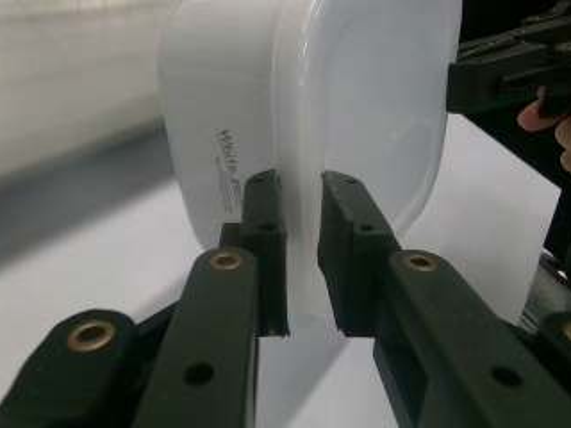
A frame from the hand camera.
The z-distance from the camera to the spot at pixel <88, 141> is 244 millimeters.
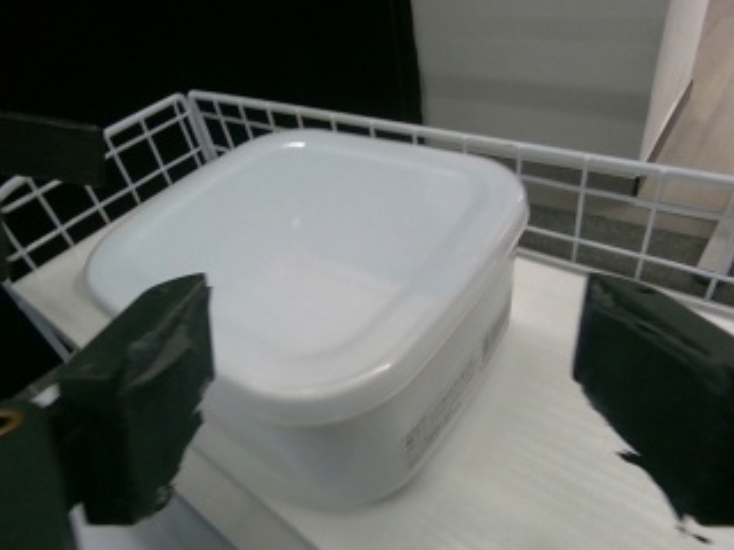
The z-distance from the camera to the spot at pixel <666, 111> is 1666 millimeters.
